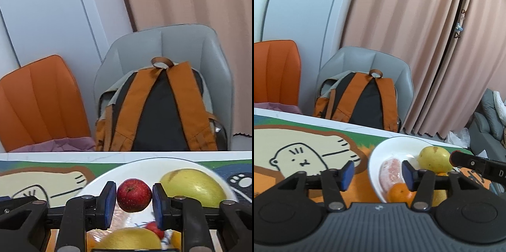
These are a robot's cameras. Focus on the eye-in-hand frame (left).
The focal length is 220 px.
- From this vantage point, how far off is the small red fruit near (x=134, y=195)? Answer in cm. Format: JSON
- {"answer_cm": 12.3}
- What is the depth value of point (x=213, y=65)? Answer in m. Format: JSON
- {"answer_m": 0.566}
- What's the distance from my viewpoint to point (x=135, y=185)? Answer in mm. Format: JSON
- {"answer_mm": 128}
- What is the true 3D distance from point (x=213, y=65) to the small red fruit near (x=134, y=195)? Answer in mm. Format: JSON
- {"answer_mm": 541}
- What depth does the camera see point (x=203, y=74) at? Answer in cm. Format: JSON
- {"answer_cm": 59.6}
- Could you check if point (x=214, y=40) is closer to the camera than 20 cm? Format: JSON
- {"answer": false}
